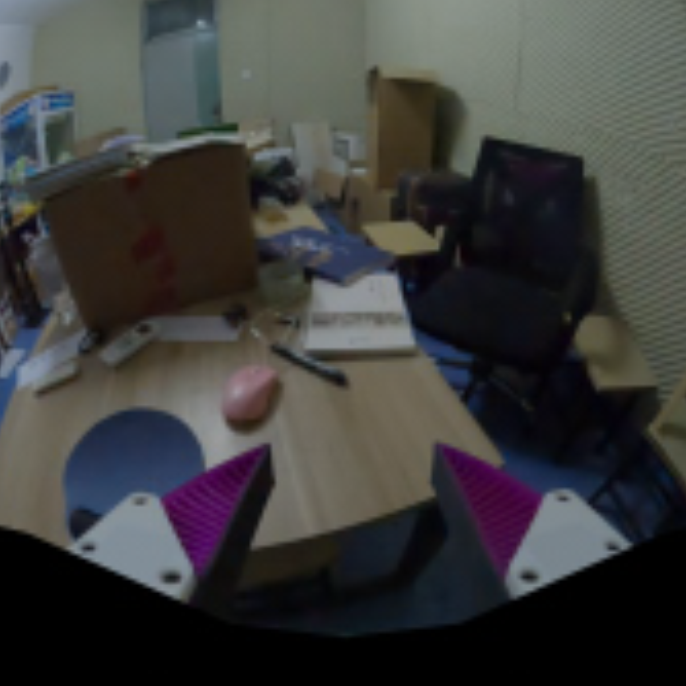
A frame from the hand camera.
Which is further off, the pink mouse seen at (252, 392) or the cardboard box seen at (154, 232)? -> The cardboard box
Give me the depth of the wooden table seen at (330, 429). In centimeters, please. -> ~46.2 centimeters
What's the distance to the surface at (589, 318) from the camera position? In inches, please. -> ~44.8 inches
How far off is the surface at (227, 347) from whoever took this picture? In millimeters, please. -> ~599 millimeters
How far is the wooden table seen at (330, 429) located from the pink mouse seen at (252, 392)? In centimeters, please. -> ~11.4 centimeters
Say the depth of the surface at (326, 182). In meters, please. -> ~3.173 meters
